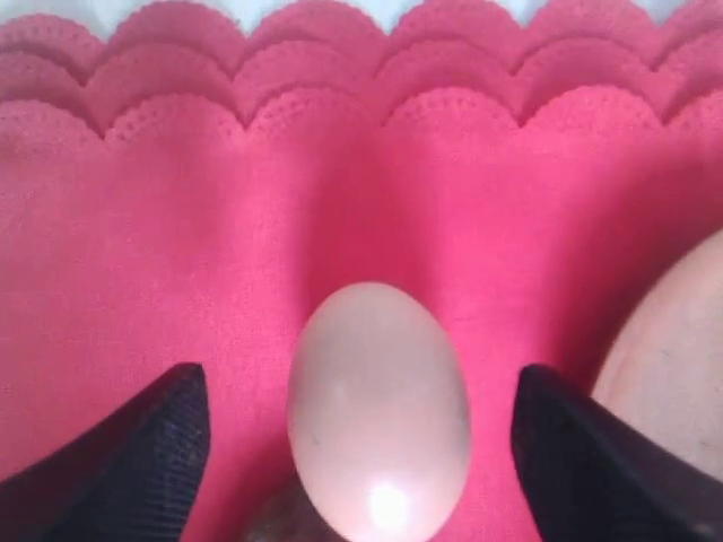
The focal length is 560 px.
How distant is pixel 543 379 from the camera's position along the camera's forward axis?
0.11 metres

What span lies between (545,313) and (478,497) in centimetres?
5.2

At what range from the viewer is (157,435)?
9.2cm

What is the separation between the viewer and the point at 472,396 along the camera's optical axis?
149 millimetres

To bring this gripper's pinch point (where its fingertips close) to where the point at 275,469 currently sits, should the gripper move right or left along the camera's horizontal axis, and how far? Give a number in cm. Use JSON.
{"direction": "left", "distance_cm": 2.4}

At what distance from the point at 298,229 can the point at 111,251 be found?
1.91 inches

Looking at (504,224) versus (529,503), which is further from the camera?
(504,224)

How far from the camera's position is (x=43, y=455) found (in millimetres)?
143

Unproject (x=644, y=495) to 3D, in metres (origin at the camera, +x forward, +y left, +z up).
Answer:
(0.071, -0.036, -0.031)

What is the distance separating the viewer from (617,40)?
0.15m

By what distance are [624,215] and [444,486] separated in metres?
0.09

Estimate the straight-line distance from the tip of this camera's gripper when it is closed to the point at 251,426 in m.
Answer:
0.04

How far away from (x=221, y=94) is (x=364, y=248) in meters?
0.06

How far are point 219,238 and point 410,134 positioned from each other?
0.06 metres

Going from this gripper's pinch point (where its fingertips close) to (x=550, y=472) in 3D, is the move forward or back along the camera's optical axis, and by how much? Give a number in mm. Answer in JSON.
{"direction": "back", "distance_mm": 19}

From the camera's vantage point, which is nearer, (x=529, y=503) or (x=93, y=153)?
(x=529, y=503)

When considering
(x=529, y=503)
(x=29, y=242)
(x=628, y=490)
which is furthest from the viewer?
(x=29, y=242)

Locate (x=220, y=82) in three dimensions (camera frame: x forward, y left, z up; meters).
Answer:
(0.147, 0.036, 0.044)

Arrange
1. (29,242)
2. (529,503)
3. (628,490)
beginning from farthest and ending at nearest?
(29,242)
(529,503)
(628,490)

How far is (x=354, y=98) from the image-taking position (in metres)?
0.15

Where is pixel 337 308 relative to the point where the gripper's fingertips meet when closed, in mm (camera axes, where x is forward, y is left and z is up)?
(2, 6, 20)

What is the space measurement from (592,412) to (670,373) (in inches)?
2.40

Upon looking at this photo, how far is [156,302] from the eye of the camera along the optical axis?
14.6 cm

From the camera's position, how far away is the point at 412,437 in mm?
107

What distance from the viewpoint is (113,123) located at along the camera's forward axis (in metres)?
0.14

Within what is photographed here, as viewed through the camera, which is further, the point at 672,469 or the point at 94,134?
the point at 94,134

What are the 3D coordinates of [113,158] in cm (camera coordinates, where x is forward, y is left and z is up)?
(14.5, 6.4, 2.3)
